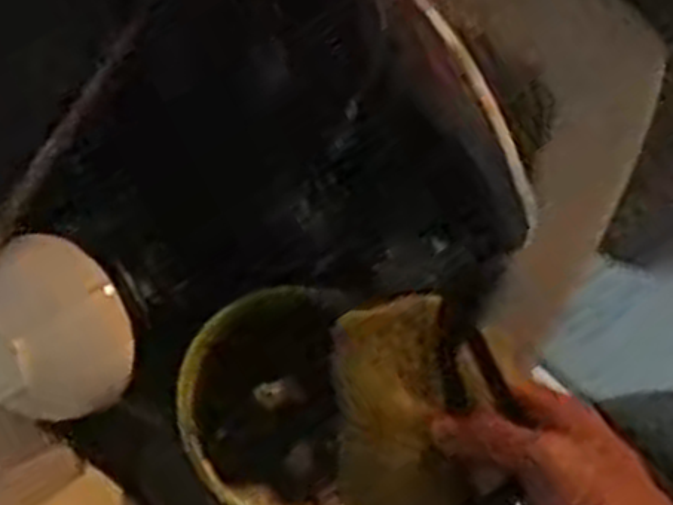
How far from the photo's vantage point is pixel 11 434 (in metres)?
0.711

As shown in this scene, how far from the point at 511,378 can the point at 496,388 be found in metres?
0.017

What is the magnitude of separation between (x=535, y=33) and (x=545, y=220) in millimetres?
133

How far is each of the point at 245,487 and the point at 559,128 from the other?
1.113ft

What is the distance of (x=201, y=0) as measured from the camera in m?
0.754

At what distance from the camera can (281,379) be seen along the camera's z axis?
27.93 inches

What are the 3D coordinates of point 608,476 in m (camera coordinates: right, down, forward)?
(0.115, 0.095, 0.536)

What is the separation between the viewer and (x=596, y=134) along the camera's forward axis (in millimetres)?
855

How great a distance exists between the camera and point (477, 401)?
1.943 feet

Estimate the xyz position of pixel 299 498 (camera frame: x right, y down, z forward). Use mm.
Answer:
(-22, 141, 696)

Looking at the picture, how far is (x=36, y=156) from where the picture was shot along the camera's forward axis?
762mm

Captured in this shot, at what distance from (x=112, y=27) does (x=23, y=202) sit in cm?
12.9

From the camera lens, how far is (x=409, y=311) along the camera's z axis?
594 mm

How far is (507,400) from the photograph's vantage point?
594 mm

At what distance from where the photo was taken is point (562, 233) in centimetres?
87.8

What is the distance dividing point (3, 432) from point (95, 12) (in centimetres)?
27.1

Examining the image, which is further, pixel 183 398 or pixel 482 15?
pixel 482 15

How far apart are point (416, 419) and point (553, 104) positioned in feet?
1.104

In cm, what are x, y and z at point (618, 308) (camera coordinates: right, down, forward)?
(26.6, 5.2, 118.5)
